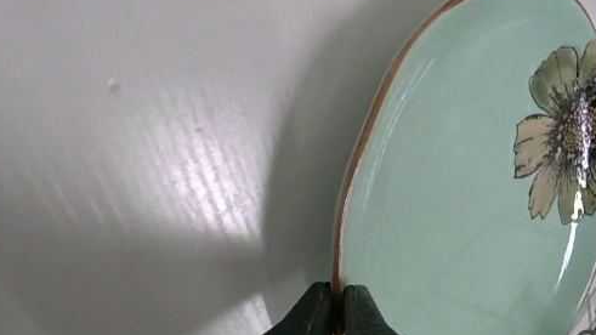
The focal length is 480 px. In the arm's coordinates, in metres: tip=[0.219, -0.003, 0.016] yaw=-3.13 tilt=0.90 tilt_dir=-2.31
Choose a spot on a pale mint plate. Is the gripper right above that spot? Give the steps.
Pale mint plate: pixel (472, 211)
Where the gripper would land: (308, 277)
Gap right in the picture ≈ 0.085 m
Gap up in the picture ≈ 0.011 m
Picture right, in the arm's axes = (cos(yaw), sin(yaw)) = (cos(-3.13), sin(-3.13)) = (-1.000, -0.012)
Picture up, in the arm's axes = (-sin(yaw), cos(yaw)) = (0.012, -1.000)
Move = gap right × picture right + gap up × picture up = 0.085 × (-1.000, -0.012) + 0.011 × (0.012, -1.000) = (-0.085, -0.012) m
Goal = tip + move = (0.219, -0.003) + (-0.085, -0.012) = (0.134, -0.015) m
Distance to move = √((-0.085)² + (-0.012)²) = 0.086 m
Lined up (within 0.02 m)? 0.086 ≥ 0.02, so no
